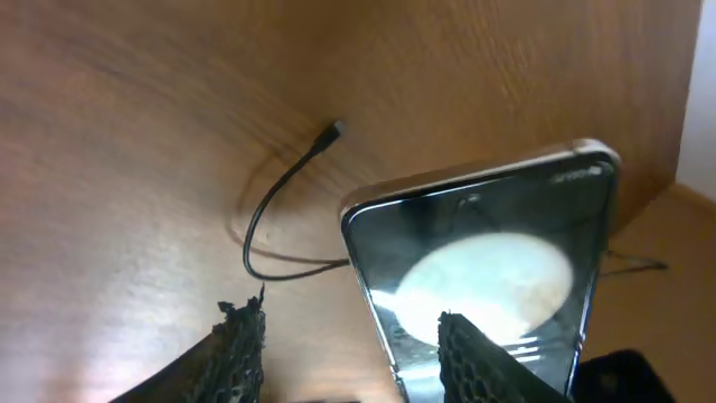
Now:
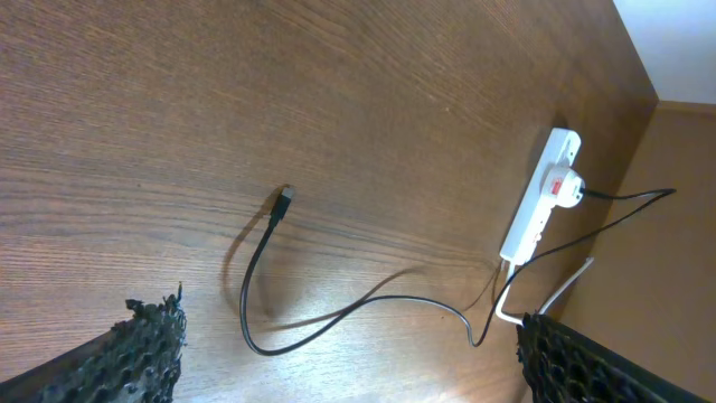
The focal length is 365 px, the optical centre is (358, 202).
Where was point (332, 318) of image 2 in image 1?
[322, 265]
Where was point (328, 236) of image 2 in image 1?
[354, 186]
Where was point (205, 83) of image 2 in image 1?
out of view
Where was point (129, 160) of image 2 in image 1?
[207, 23]
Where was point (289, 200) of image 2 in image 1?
[337, 134]
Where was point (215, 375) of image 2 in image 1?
[196, 277]
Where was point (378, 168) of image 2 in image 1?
[427, 139]
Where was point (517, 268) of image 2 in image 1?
hidden
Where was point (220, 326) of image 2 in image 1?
[221, 232]
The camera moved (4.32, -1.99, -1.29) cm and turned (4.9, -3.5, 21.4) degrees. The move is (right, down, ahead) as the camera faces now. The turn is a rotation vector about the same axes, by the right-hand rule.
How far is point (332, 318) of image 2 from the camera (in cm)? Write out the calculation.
Match in image 1: (322, 265)
Lens distortion: small
Without the rotation = (322, 265) rotated by (-4.9, 3.5, -21.4) degrees = (375, 302)
Parallax in x = 375 - 332 = 43 px
Pixels from centre = 375 - 358 = 17 px
Depth = (focal length × move right - pixels from centre × move ahead) / parallax = (365 × 4.32 - 17 × (-1.29)) / 43 = (1576.8 - (-21.93)) / 43 = 1598.73 / 43 = 37.2 cm
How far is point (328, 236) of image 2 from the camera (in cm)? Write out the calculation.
Match in image 1: (354, 186)
Lens distortion: small
Without the rotation = (354, 186) rotated by (-4.9, 3.5, -21.4) degrees = (376, 215)
Parallax in x = 376 - 328 = 48 px
Pixels from centre = 376 - 358 = 18 px
Depth = (focal length × move right - pixels from centre × move ahead) / parallax = (365 × 4.32 - 18 × (-1.29)) / 48 = (1576.8 - (-23.22)) / 48 = 1600.02 / 48 = 33.3 cm
